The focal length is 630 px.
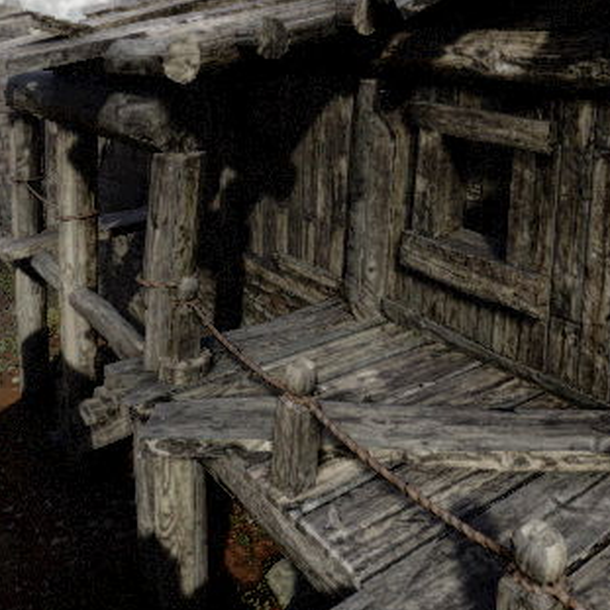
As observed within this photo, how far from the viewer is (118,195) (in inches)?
430

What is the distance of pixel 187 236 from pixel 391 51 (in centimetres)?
247

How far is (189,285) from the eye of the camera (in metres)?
4.93

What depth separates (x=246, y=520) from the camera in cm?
729

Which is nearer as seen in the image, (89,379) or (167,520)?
(167,520)

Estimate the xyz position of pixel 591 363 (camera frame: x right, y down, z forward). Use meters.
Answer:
(1.97, 0.36, 4.78)

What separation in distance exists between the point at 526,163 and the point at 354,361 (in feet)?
6.80

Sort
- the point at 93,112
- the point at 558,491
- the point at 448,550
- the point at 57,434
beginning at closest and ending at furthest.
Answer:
the point at 448,550
the point at 558,491
the point at 93,112
the point at 57,434

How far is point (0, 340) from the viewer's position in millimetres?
11653

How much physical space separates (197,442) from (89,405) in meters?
2.63

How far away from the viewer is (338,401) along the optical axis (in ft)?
16.1

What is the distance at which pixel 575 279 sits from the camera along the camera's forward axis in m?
4.75

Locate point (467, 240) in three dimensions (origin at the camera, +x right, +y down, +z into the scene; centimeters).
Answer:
(139, -60, 563)

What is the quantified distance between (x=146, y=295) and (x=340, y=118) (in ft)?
8.86

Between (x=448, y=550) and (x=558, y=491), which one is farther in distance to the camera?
(x=558, y=491)

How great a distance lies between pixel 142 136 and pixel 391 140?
234cm

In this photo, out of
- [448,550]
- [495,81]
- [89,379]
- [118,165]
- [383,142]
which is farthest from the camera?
[118,165]

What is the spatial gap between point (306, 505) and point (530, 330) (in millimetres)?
2301

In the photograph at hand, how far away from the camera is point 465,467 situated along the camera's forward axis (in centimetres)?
426

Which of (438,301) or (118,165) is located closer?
(438,301)

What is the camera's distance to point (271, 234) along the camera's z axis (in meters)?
7.47

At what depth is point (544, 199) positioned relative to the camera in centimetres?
482

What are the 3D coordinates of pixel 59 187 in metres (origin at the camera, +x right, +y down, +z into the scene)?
(-2.68, -1.28, 6.49)
